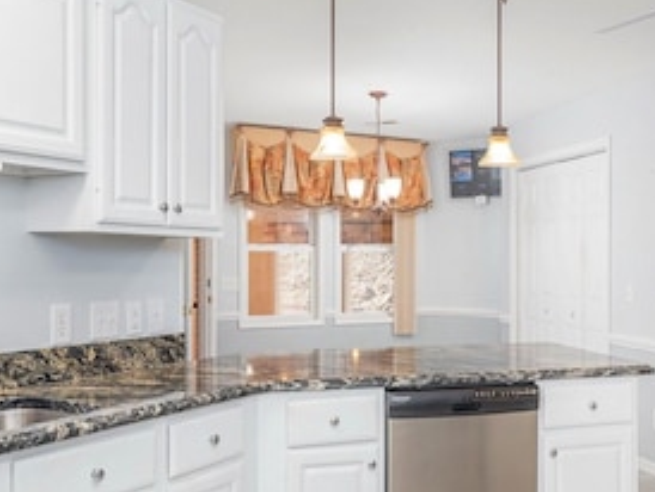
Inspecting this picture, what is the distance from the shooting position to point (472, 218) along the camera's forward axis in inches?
279

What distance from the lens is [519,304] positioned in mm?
6432

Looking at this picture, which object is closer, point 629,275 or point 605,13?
point 605,13

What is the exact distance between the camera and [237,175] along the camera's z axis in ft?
20.9

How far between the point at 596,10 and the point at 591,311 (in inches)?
96.2

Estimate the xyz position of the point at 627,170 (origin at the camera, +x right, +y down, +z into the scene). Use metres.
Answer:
(1.97, -0.49, 4.92)

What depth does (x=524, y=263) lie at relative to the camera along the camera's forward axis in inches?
250

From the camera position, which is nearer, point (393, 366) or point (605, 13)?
point (393, 366)

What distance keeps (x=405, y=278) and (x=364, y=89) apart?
2.23m

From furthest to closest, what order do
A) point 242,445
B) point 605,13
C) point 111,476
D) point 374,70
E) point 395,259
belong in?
point 395,259, point 374,70, point 605,13, point 242,445, point 111,476

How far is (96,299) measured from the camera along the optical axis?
287 centimetres

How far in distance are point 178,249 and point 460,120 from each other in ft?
12.0

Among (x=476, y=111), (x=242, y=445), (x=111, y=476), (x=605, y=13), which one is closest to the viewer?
(x=111, y=476)

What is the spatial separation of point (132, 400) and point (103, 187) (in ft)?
2.21

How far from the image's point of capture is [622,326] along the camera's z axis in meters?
4.97

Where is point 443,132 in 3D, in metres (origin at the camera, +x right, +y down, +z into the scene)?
(1.03, -0.98, 6.79)

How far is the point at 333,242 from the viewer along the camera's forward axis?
6.91 metres

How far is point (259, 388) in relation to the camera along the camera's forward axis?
8.35ft

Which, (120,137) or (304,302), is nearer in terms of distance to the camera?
(120,137)

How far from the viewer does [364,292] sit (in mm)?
7041

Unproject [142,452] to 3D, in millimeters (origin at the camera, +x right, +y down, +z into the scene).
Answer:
(-486, 559, 2161)

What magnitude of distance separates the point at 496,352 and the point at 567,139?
112 inches

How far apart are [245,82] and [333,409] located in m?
3.05
